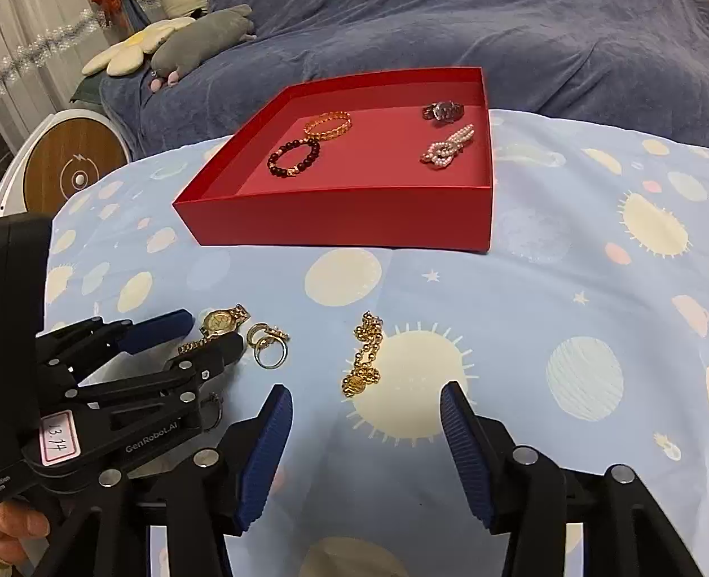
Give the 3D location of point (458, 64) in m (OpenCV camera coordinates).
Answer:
(0.228, -0.506, 0.638)

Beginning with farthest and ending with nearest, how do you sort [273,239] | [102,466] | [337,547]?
[273,239] → [337,547] → [102,466]

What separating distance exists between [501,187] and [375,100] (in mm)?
213

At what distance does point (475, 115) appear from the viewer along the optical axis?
0.323 meters

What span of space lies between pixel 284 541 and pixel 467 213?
0.199 meters

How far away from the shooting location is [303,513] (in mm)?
139

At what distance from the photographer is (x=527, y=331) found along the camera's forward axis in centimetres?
17.2

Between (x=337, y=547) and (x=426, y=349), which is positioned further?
(x=426, y=349)

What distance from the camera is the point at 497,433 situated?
8.6cm

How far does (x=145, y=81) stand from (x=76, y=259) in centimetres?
102.5

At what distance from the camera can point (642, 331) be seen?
0.149 meters

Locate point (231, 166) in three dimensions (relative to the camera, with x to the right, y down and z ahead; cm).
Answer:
(-12.2, -12.1, 31.4)

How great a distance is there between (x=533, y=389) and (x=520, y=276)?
0.239 feet

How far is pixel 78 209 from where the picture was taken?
17.02 inches

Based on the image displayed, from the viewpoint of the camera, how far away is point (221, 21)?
0.934 metres

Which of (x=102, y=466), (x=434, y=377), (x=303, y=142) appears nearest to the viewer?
(x=102, y=466)

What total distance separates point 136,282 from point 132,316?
0.045 m

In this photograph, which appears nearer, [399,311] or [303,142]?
[399,311]

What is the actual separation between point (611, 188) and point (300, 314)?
26.6cm

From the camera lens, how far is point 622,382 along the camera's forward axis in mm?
138

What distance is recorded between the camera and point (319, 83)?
37.0 centimetres

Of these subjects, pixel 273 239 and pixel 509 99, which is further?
pixel 509 99

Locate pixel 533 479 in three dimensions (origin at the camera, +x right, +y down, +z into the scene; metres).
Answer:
(0.041, 0.044, 0.063)
